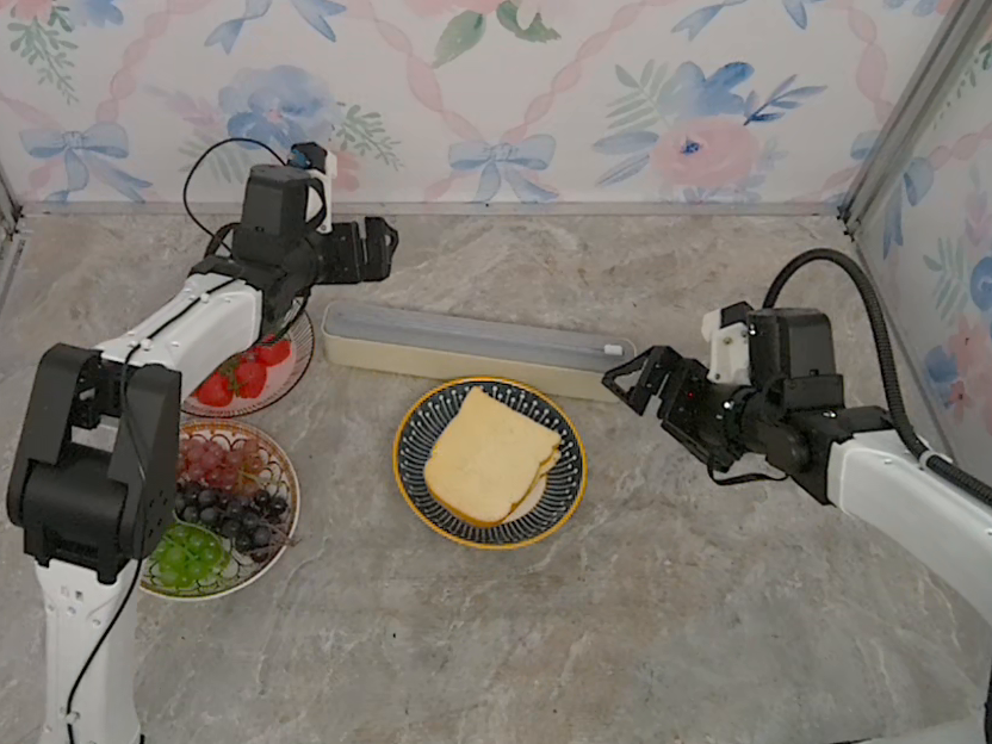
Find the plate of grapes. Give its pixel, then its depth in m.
(243, 495), 0.929 m
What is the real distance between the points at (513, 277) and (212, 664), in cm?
59.5
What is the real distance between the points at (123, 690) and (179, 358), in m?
0.253
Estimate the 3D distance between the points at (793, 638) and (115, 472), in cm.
69.0
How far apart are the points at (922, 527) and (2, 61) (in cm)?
105.4
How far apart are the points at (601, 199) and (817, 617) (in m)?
0.603
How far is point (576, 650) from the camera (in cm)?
86.5
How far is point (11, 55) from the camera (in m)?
1.081
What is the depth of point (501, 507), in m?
0.914
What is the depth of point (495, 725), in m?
0.823
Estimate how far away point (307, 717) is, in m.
0.824
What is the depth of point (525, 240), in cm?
121.0
